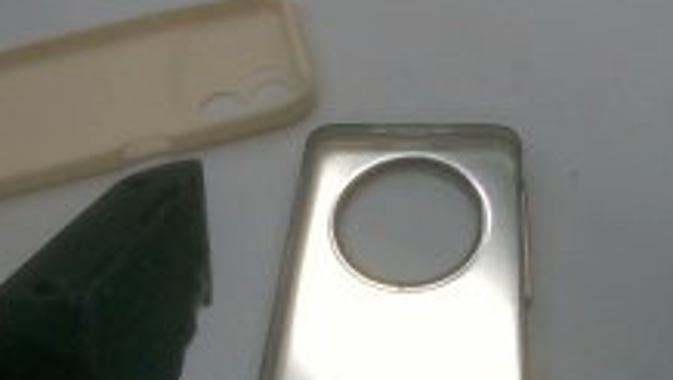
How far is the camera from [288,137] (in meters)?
0.268

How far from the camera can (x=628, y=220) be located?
0.724 feet

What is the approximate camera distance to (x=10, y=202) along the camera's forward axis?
0.269 metres

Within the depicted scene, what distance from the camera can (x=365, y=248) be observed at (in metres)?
0.233

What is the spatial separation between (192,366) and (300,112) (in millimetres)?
106

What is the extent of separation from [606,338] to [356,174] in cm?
10.4

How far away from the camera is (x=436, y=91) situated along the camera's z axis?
271mm

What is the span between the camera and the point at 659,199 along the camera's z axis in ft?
0.732

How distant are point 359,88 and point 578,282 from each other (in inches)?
4.72

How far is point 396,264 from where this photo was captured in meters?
0.227

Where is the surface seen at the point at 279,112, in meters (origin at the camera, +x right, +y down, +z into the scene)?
(-0.022, -0.031, 0.269)

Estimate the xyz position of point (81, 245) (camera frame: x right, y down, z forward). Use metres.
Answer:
(-0.028, 0.006, 0.077)

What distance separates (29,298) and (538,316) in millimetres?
170

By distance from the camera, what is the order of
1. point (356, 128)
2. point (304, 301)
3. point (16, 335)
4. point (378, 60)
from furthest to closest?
point (378, 60)
point (356, 128)
point (304, 301)
point (16, 335)

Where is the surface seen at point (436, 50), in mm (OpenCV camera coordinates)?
(44, -60, 285)

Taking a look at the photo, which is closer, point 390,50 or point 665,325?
point 665,325

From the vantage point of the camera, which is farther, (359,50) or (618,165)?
(359,50)

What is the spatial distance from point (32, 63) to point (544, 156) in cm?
23.1

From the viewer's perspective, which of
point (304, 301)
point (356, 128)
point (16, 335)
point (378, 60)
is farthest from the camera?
point (378, 60)

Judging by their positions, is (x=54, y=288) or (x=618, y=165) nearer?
(x=54, y=288)

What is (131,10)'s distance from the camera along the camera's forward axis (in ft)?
1.087

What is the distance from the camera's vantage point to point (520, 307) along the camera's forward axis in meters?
0.210

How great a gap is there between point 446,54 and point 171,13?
13.0 centimetres
